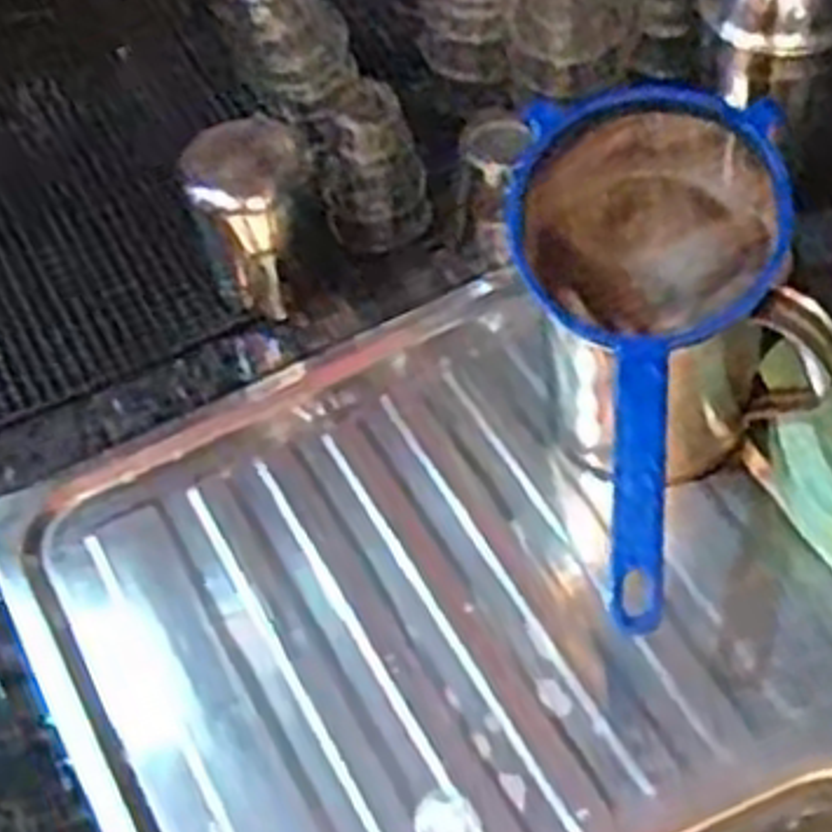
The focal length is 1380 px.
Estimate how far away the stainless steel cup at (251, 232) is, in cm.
80.9
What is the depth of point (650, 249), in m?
0.628
